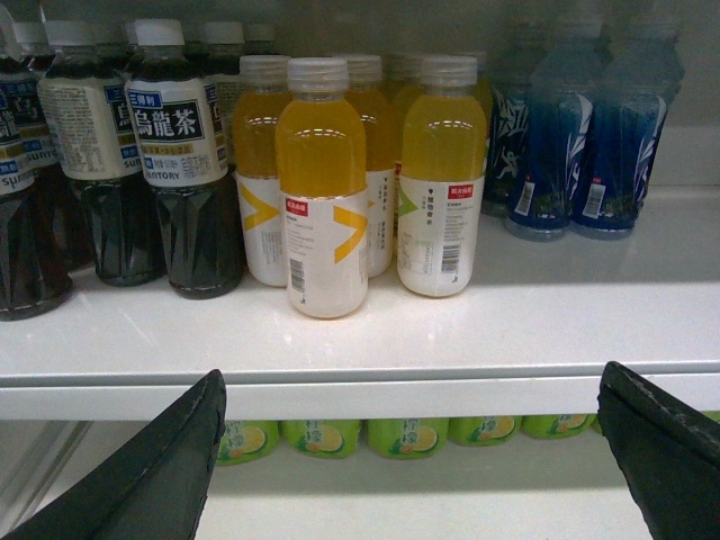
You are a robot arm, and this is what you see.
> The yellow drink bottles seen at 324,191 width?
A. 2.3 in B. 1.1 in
A. 2.3 in
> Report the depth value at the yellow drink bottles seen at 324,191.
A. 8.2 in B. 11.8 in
B. 11.8 in
